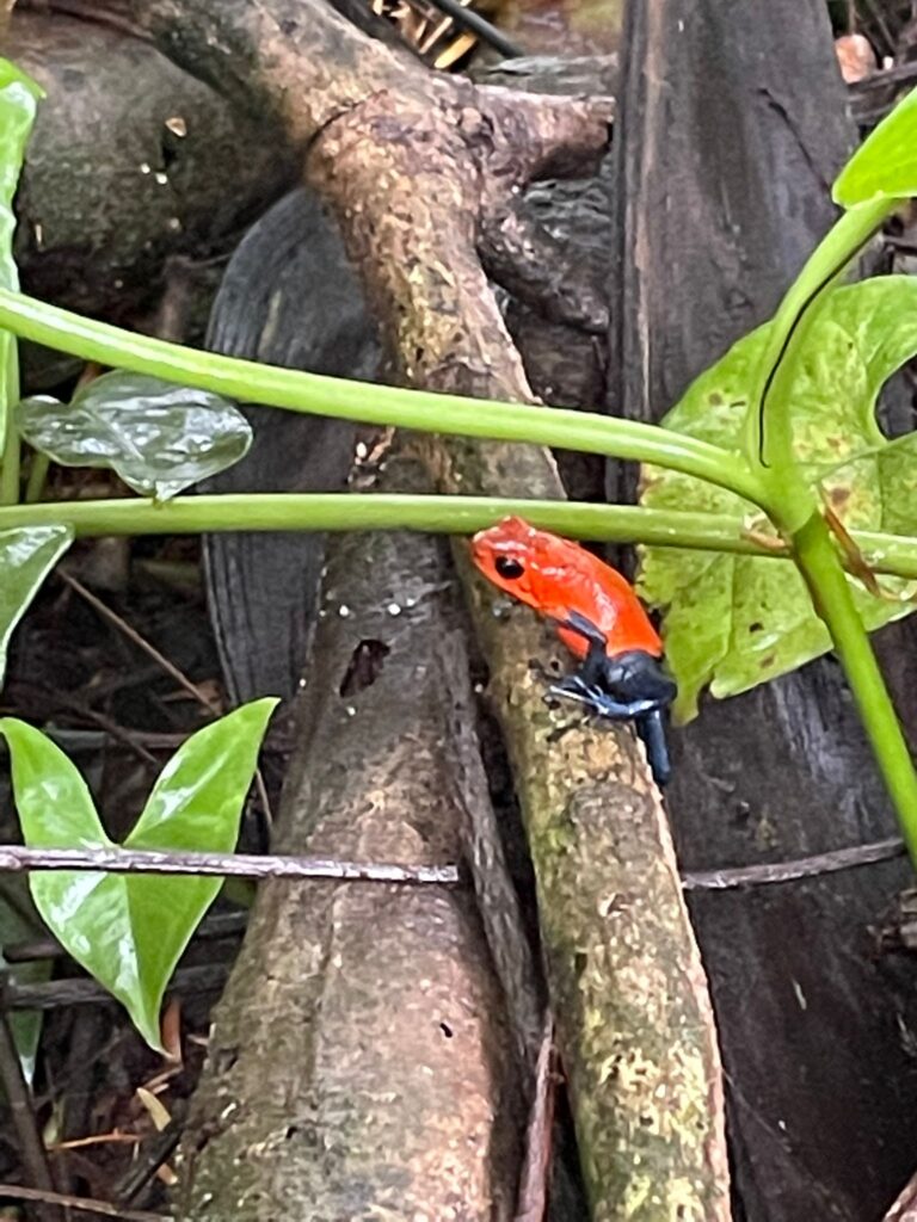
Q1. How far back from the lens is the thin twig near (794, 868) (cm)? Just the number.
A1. 16.4

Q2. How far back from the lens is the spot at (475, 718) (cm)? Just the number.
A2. 17.0

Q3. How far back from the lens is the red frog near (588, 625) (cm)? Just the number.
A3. 16.9

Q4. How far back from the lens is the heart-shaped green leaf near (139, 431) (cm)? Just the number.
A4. 17.3

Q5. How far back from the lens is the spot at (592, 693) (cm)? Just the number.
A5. 16.2

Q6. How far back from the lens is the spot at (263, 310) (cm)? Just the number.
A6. 20.5

